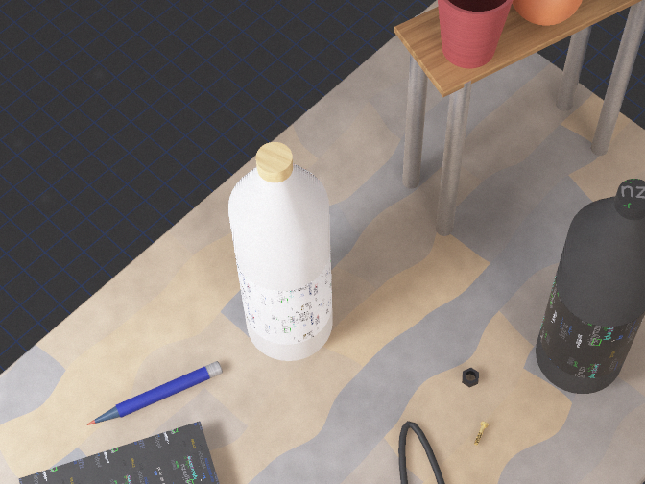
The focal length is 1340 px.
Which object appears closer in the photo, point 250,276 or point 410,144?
point 250,276

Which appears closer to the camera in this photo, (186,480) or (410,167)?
(186,480)

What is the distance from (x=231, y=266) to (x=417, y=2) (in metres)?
1.42

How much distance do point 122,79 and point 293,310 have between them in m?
1.47

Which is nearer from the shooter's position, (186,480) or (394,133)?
(186,480)

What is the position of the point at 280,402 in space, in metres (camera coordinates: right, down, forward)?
(-0.041, 0.159, 1.331)

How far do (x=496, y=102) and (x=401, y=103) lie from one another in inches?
4.19

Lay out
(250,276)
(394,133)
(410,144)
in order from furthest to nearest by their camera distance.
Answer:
(394,133) → (410,144) → (250,276)

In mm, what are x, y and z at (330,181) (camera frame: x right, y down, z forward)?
(9, -65, 1455)

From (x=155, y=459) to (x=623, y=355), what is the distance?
1.500ft

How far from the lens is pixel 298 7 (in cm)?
270.5

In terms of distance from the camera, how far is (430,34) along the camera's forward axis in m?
1.21

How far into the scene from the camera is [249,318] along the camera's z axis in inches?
51.71

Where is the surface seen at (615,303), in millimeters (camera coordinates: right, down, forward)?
(253, 53, 1154)

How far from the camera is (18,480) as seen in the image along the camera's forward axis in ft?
4.26

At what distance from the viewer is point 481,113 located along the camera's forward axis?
149.4cm

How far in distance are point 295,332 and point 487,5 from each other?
0.36 metres

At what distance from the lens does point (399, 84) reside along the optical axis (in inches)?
59.66

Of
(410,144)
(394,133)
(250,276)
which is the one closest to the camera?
(250,276)

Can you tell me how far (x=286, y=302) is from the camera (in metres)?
1.24

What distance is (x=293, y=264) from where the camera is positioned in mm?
1176

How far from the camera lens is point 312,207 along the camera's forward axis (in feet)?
3.76

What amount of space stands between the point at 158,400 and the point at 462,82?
43.8 cm
